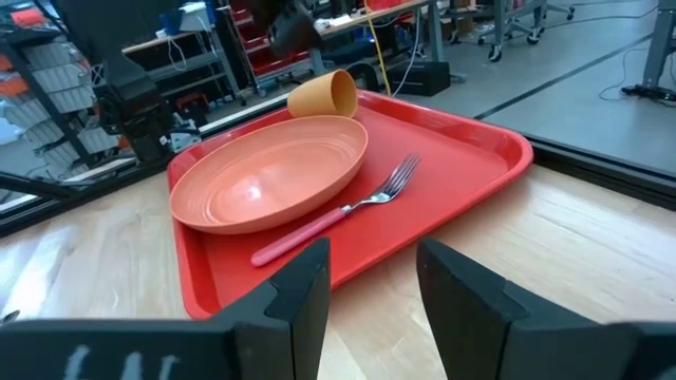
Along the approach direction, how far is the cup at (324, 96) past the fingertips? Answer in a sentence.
The forward distance from the fingertips along the approach axis to the cup at (324, 96) is 429 mm.
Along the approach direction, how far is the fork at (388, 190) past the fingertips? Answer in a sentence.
The forward distance from the fingertips along the approach axis to the fork at (388, 190) is 234 mm.
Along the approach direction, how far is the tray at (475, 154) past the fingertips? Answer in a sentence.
The forward distance from the fingertips along the approach axis to the tray at (475, 154) is 270 mm.
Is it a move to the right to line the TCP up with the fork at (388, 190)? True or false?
true
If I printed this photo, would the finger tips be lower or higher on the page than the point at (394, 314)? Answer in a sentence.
The finger tips are higher in the photo.
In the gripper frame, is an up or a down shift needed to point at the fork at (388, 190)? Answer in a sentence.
In gripper coordinates, pointing straight at the fork at (388, 190) requires the gripper to move down.
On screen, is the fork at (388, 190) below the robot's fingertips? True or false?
False.
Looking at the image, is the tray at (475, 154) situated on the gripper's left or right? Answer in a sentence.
To grasp the tray at (475, 154), the jaws have to slide right.
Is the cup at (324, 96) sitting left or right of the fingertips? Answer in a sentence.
The side of the gripper that the cup at (324, 96) is on is the left.
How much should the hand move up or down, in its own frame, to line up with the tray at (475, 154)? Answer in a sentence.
In the gripper frame, the vertical correction needed to align with the tray at (475, 154) is 37 mm down.
